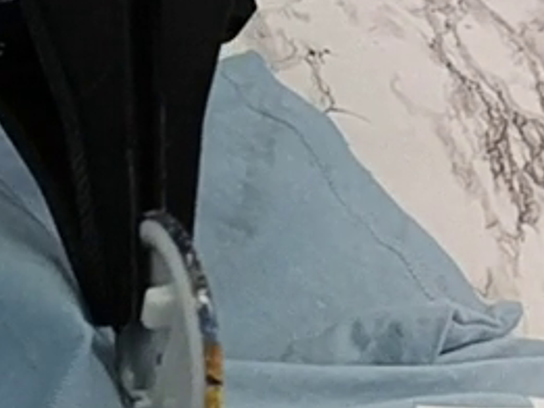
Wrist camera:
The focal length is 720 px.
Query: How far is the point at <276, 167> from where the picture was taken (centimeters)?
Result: 27.2 centimeters
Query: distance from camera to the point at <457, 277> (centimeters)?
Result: 26.2 centimeters
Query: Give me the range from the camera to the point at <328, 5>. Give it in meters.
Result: 0.410 meters
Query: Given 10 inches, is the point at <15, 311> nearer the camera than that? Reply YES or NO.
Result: YES
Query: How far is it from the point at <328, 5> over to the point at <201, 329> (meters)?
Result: 0.345 meters
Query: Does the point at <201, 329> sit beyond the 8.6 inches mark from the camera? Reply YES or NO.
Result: NO
